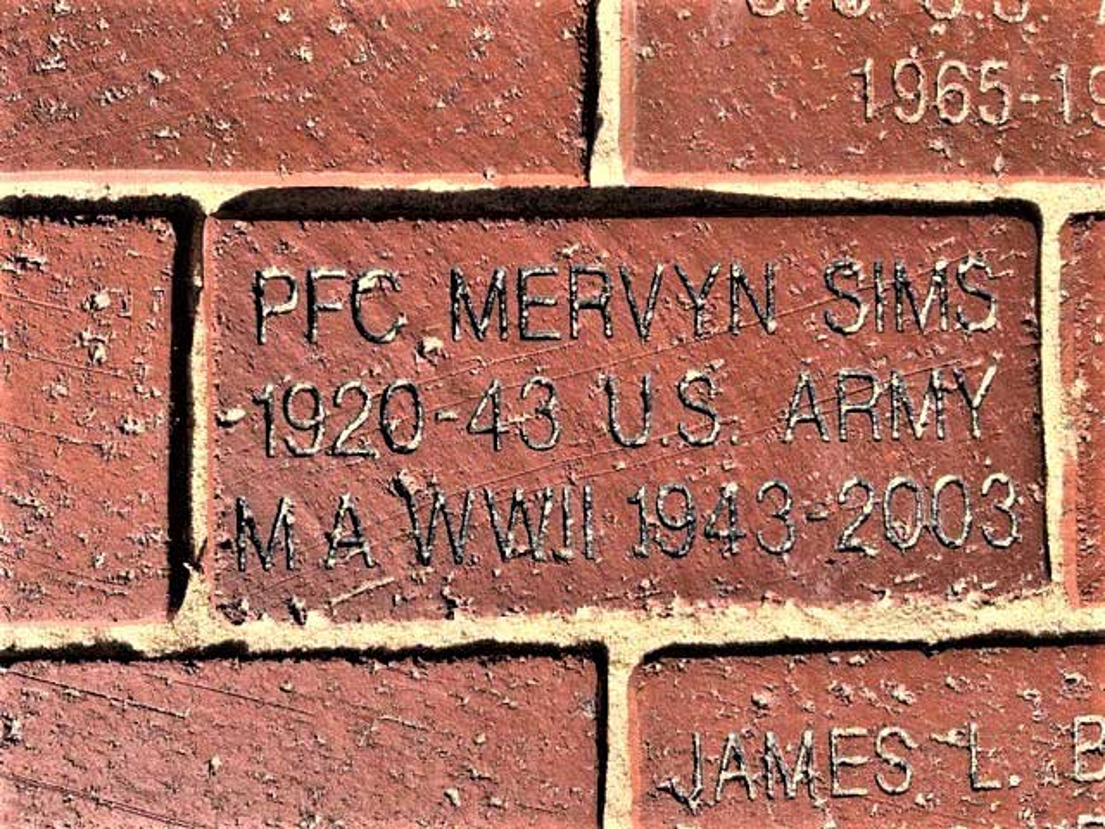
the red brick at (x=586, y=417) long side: 197 millimeters
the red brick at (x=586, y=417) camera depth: 438 millimeters
